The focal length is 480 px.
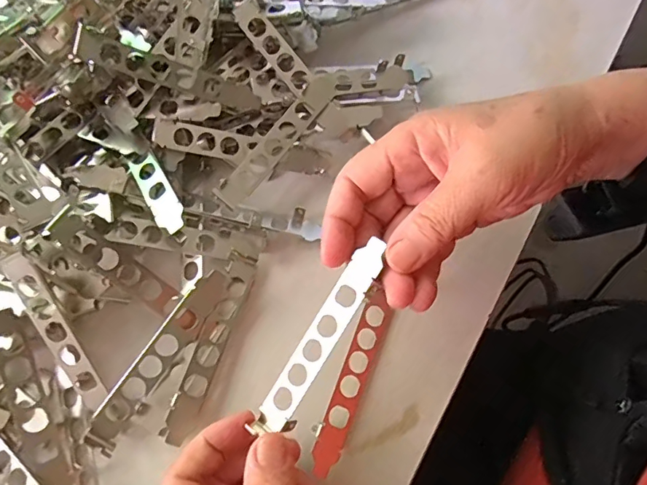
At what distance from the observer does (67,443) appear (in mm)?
290

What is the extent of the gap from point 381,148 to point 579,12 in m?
0.251

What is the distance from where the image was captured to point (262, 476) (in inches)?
9.17

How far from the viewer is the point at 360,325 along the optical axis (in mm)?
308

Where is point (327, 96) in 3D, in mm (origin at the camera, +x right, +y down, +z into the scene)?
(3, -106, 348)

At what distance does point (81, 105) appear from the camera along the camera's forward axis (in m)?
0.322

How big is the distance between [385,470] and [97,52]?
315mm

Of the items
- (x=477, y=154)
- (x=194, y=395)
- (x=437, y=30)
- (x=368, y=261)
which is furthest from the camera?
(x=437, y=30)

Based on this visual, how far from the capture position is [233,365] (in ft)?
1.003

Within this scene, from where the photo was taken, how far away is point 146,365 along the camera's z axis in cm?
29.0

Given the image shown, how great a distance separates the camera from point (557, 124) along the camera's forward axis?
23.3 cm

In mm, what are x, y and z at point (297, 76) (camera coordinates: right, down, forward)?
(-19, -119, 347)

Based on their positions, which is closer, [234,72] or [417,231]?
[417,231]

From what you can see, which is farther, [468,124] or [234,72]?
[234,72]

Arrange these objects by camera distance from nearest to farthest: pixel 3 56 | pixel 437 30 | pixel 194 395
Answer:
pixel 194 395 → pixel 3 56 → pixel 437 30

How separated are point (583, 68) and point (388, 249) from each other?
238 millimetres

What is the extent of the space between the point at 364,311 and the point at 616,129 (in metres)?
0.171

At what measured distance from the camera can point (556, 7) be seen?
0.384 metres

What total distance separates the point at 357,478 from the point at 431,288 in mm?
127

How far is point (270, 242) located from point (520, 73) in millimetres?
232

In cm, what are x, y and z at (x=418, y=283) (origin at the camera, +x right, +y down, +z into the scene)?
(5.1, 2.2, 25.6)

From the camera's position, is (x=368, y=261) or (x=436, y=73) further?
(x=436, y=73)

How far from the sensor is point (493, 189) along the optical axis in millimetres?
228
